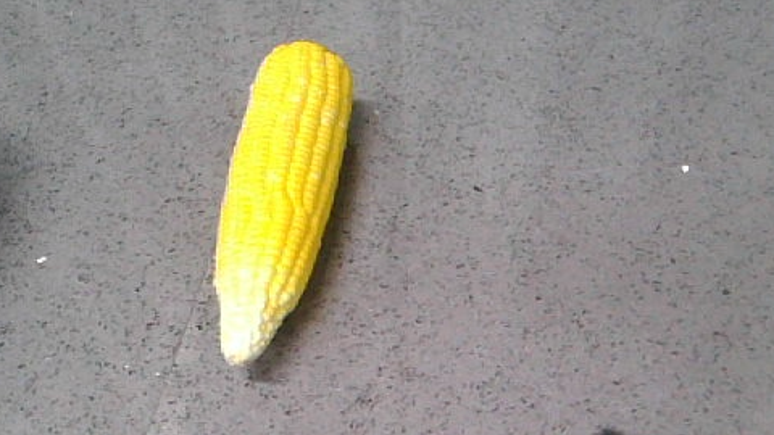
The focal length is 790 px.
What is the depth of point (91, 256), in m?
0.375
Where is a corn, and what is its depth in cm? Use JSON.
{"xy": [284, 168], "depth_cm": 34.9}
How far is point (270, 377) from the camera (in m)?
0.332
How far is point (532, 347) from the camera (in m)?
0.339
